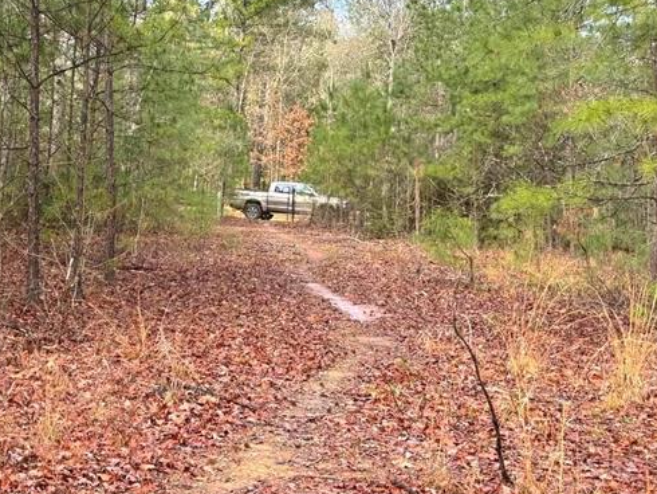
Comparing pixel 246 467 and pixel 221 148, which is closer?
pixel 246 467

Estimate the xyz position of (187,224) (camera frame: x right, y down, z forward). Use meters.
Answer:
(-3.11, -0.48, 17.85)

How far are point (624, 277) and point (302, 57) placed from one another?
1193 inches

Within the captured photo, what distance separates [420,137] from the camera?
2180 centimetres

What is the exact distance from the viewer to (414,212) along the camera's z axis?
22.9 m

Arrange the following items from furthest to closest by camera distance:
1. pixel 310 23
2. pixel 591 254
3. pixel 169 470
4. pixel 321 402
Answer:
pixel 310 23, pixel 591 254, pixel 321 402, pixel 169 470

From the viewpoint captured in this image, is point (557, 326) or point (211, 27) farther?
point (211, 27)

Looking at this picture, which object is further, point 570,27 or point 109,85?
point 109,85

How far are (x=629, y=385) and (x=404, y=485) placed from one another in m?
3.16

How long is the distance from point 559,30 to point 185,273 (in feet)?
27.1

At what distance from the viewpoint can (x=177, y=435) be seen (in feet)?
20.5

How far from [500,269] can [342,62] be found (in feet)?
92.8

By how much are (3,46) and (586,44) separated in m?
6.90

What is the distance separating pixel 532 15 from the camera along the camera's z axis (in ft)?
41.0

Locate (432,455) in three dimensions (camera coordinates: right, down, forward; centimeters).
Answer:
(69, 144, 614)

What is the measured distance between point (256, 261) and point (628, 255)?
24.0 feet

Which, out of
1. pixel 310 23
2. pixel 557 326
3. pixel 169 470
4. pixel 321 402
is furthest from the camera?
pixel 310 23

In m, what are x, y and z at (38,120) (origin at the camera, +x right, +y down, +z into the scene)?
(-3.23, -1.40, 8.77)

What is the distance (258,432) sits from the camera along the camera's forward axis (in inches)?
260

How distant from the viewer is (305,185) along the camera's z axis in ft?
108

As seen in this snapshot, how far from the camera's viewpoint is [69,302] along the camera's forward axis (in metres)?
10.2

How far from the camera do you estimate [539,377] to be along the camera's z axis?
841 cm

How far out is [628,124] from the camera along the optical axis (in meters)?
8.29
